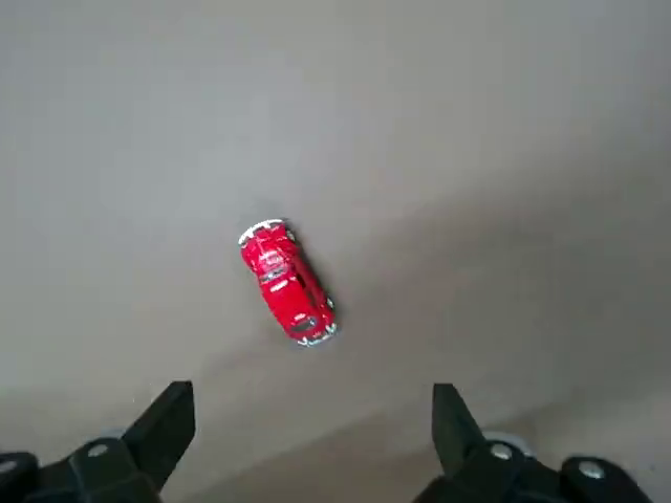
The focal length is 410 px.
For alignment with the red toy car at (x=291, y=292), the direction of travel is left.
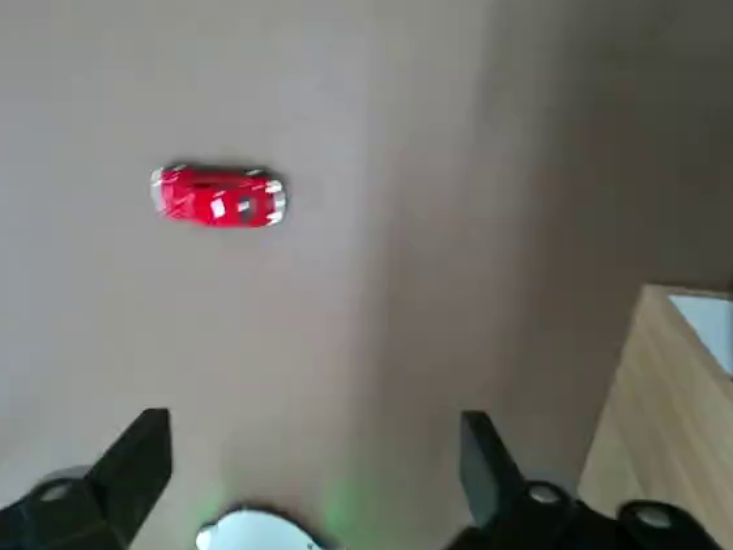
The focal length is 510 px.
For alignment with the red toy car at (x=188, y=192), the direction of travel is left.
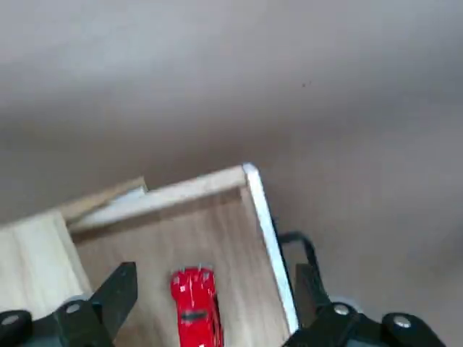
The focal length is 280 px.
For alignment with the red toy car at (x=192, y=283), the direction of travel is left.
